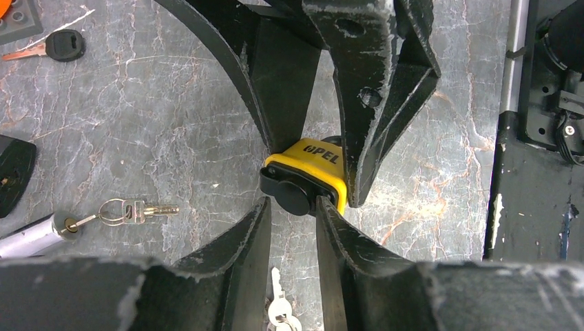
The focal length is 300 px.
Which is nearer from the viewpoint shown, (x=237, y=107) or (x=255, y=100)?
(x=255, y=100)

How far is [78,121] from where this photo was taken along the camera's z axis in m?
0.23

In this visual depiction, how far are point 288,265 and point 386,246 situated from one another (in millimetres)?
79

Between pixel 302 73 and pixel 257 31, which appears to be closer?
pixel 257 31

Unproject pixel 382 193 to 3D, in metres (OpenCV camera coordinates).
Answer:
(0.070, 0.022, 0.244)

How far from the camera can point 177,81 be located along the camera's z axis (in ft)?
0.81

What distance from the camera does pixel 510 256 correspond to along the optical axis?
0.795 feet

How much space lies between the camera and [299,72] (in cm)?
16.3

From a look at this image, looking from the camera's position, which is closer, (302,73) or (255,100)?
(255,100)

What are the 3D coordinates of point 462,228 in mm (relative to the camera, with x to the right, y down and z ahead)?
(136, 51, 243)

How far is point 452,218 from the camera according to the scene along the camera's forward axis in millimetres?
244

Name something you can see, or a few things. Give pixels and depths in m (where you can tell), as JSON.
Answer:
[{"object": "ring", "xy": [102, 203]}, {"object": "black-headed key", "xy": [58, 46], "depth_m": 0.240}, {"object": "grey cylinder", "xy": [31, 235], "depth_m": 0.195}]

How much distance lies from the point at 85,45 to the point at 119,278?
0.950ft

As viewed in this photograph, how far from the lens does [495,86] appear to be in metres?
0.27

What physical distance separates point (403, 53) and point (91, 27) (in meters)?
0.27

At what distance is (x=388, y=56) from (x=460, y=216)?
210mm

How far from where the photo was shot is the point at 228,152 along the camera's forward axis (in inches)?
9.45

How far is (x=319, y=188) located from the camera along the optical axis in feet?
0.49
